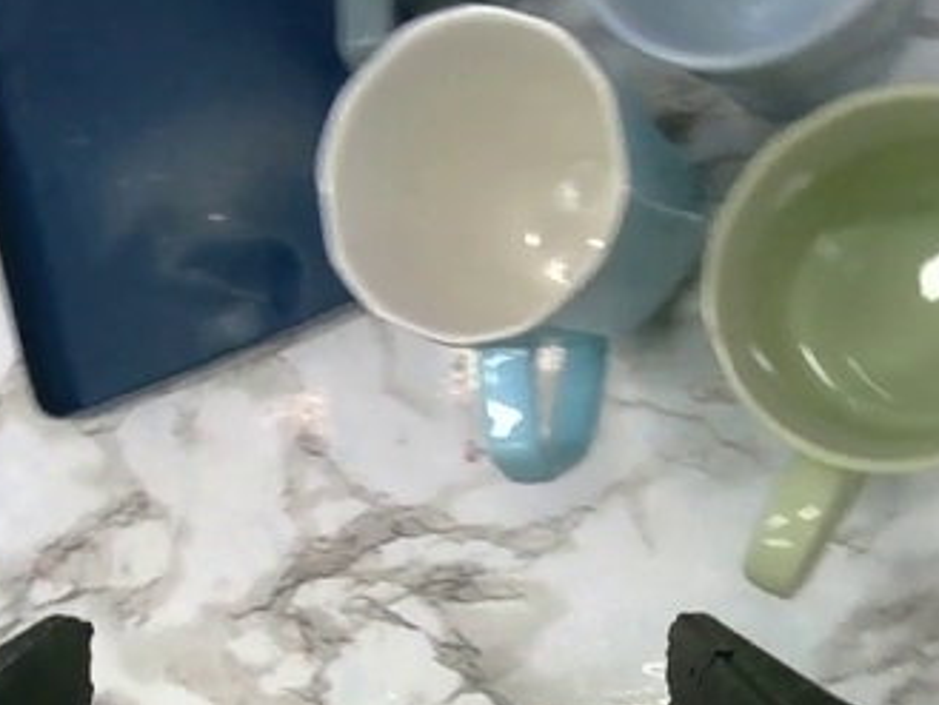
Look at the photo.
Would the dark blue tray at pixel (144, 58) need to travel left to come in line with the gripper, which stays still?
Answer: No
Quick check: is the hand left or right of the green mug in the frame?
Answer: Left
Will moving the gripper forward by 180 mm undershoot the dark blue tray at pixel (144, 58) at the fingertips?
Answer: Yes
Does a 300 mm forward stroke of the gripper carry the fingertips past the green mug?
Answer: Yes
